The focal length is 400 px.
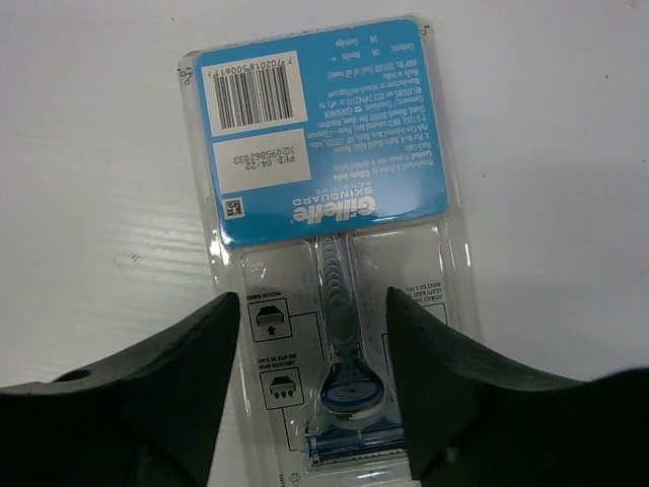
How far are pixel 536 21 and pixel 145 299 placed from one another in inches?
7.68

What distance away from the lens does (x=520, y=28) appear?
0.525ft

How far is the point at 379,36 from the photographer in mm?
142

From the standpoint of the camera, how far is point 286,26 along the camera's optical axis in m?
0.160

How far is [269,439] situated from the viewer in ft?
0.541

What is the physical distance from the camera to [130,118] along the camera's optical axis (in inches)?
6.34

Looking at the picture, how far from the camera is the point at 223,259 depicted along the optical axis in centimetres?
16.3

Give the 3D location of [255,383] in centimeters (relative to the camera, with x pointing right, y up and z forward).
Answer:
(-2.9, -5.6, 16.4)

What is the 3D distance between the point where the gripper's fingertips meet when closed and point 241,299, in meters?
0.033

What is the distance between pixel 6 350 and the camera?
0.164 meters

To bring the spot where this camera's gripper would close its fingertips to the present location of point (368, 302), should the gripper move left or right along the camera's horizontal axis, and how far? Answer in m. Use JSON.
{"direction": "right", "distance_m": 0.022}

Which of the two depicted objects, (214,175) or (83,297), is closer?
(214,175)

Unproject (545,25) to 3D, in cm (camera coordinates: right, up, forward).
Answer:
(8.8, 8.9, 16.0)

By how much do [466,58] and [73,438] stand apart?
173mm

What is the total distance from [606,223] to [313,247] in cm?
12.1

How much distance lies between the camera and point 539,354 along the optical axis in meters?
0.165

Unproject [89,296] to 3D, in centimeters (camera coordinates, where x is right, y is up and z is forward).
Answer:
(-9.7, -2.1, 16.3)

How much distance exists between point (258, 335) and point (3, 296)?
0.106m

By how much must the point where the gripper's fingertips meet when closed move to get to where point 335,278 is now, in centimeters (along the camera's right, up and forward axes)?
(0.9, 0.6, 1.1)

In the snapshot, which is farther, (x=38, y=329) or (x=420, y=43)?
(x=38, y=329)

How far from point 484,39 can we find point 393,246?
3.59 inches

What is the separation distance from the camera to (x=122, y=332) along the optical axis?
0.164 m

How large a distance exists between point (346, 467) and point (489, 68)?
0.566 ft

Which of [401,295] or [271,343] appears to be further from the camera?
[271,343]

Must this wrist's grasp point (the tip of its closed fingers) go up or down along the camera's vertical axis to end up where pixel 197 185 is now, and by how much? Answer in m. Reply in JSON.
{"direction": "up", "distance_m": 0.044}
